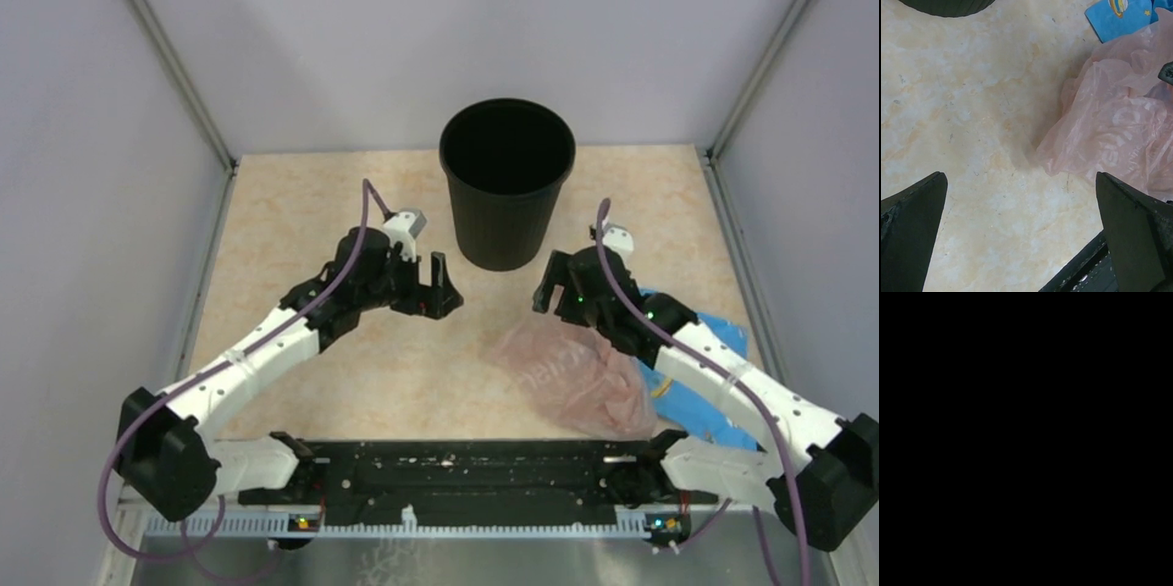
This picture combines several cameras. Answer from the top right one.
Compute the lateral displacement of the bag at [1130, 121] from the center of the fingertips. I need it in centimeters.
About 15.3 cm to the right, I think.
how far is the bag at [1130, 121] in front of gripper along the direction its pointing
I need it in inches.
About 7.1 in along the axis.
